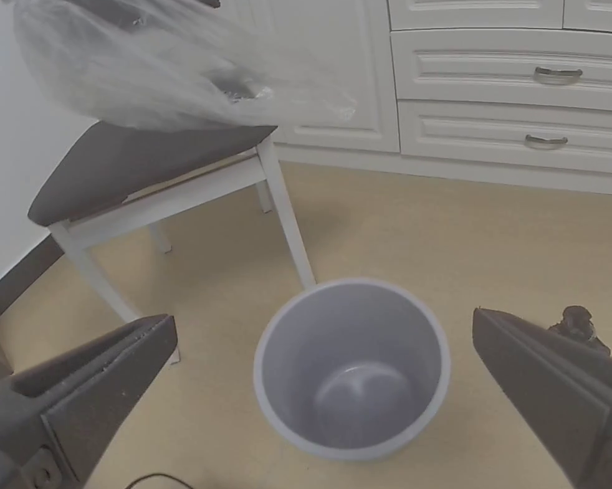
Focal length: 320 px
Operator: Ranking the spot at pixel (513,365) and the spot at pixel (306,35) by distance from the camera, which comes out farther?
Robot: spot at pixel (306,35)
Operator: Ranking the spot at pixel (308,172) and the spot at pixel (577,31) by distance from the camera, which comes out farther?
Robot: spot at pixel (308,172)
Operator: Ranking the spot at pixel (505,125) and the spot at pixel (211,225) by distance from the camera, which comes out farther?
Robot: spot at pixel (211,225)
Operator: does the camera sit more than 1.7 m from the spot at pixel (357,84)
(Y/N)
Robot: N
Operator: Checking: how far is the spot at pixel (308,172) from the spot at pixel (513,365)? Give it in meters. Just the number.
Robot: 1.045
